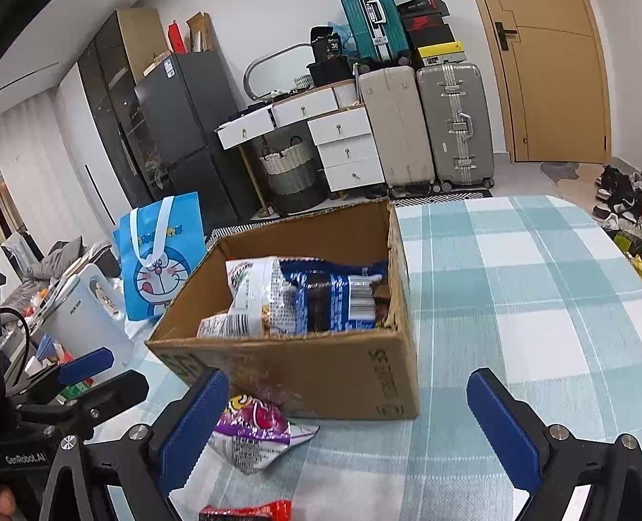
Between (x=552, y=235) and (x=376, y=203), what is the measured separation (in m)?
0.298

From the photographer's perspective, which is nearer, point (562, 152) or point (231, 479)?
point (231, 479)

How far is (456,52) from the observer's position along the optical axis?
151.6cm

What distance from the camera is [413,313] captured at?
1.031ft

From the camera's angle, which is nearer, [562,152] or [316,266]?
[316,266]

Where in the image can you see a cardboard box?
(335, 370)

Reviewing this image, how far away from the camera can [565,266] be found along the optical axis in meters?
0.280

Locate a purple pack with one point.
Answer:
(254, 429)

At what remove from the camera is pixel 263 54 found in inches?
90.50

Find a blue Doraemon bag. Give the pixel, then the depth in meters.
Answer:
(160, 256), 0.630 meters

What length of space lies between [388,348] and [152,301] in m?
0.693

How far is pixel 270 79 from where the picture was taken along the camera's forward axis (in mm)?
2445

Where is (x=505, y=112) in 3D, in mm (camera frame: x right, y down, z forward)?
(1751, -1525, 2171)

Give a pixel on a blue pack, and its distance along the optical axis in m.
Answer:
(335, 299), 0.191 m

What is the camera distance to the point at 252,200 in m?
2.815

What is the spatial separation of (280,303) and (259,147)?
267.9 cm

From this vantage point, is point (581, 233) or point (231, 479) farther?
point (581, 233)

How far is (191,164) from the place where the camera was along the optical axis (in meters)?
2.531

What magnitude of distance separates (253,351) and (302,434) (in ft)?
0.310

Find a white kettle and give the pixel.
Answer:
(84, 313)

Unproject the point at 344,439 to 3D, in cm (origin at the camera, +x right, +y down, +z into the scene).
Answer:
(1.7, 15.2, 21.4)

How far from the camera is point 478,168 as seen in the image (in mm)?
1704
